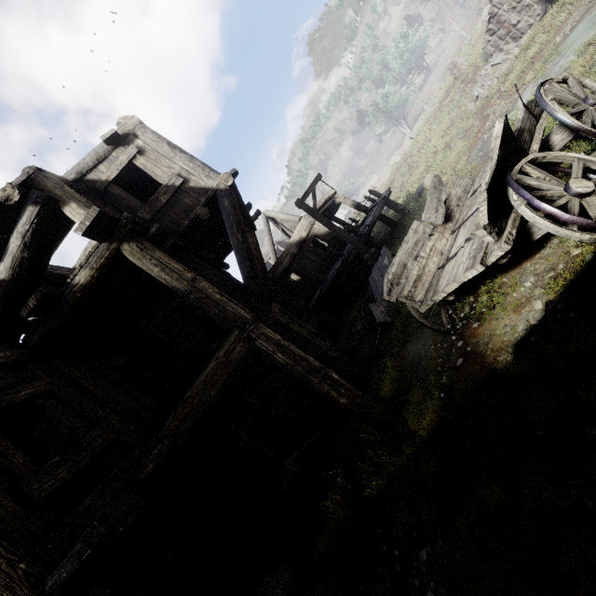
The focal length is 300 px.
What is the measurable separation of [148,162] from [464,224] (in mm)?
7157

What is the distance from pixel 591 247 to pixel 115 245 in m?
6.22

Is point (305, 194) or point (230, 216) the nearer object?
point (230, 216)

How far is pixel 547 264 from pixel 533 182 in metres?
1.00

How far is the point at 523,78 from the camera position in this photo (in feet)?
32.2

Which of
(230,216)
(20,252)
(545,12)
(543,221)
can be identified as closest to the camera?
(543,221)

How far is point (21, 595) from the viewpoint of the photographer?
8.00 ft

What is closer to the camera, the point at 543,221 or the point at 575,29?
the point at 543,221

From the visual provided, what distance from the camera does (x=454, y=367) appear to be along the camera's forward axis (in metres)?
3.95

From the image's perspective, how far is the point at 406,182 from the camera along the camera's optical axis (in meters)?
21.9

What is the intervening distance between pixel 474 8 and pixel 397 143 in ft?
86.8

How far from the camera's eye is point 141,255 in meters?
5.01

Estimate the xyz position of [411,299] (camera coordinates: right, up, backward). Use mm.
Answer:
(1550, -19, -4082)

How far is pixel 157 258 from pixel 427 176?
14.5 m

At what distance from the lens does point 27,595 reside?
2.45 meters

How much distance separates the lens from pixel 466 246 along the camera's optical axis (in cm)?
369

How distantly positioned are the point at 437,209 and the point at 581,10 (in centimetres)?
927

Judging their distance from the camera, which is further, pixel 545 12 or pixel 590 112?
pixel 545 12

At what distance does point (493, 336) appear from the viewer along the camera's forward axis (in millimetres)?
3570

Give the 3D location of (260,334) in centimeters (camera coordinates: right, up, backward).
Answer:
(-63, -61, -496)

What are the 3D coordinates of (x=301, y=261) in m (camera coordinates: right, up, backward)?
(0.20, 2.22, -18.00)

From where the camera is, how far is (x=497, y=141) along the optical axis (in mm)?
2959

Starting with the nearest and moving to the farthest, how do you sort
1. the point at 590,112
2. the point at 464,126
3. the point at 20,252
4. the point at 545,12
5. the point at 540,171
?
the point at 540,171 < the point at 590,112 < the point at 20,252 < the point at 545,12 < the point at 464,126
